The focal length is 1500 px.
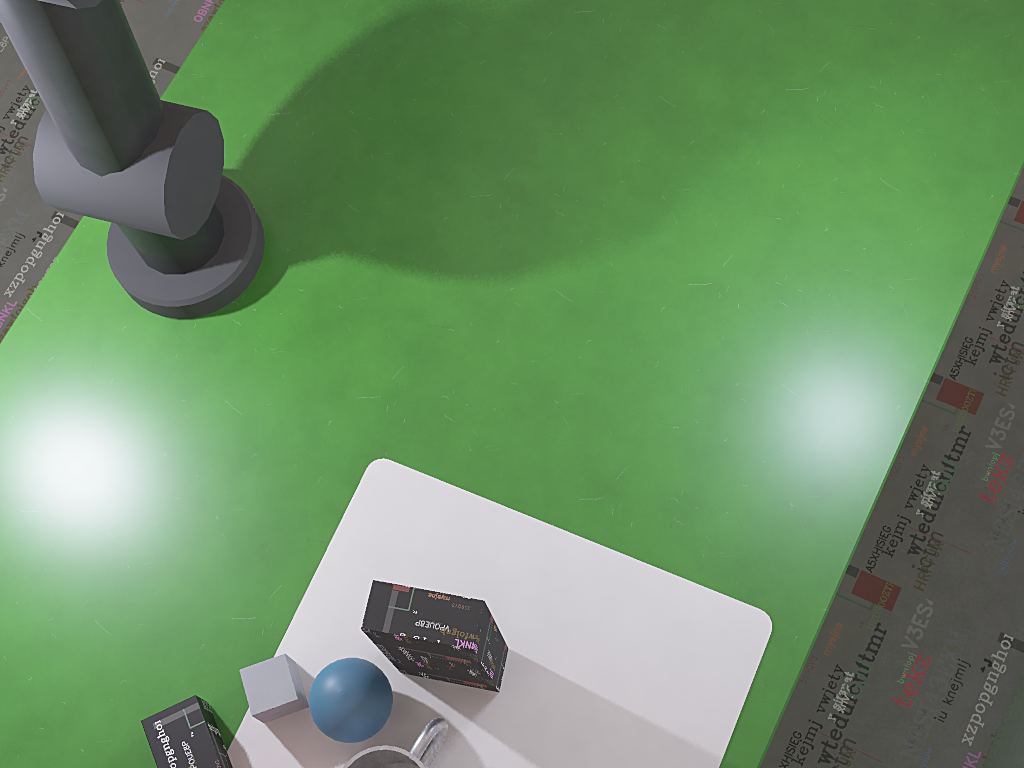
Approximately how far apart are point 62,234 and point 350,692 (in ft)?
4.788

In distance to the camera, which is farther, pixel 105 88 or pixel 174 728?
pixel 174 728

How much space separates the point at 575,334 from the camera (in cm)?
132.3

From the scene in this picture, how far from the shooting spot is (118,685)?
4.096ft

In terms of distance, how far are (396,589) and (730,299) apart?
0.431 m

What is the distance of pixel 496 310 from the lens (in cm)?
133.9

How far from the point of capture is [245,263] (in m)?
1.345

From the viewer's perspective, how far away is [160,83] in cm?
248.9

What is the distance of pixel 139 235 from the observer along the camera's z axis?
127.5 centimetres

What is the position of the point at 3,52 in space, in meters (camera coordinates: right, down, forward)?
(-0.865, -0.564, 2.544)

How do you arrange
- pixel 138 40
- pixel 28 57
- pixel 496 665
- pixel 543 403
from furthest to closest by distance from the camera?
pixel 138 40
pixel 543 403
pixel 496 665
pixel 28 57

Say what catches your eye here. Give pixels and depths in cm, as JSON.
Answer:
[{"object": "ball", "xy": [350, 700], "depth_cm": 115.8}, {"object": "mug", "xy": [401, 757], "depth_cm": 116.2}]

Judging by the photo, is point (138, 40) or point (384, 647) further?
point (138, 40)

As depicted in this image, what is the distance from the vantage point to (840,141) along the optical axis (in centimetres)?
136.7

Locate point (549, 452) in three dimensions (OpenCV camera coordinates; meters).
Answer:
(0.032, 0.059, 1.286)

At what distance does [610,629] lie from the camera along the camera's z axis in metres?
1.224

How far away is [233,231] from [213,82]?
0.191m

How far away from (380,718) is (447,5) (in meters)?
0.698
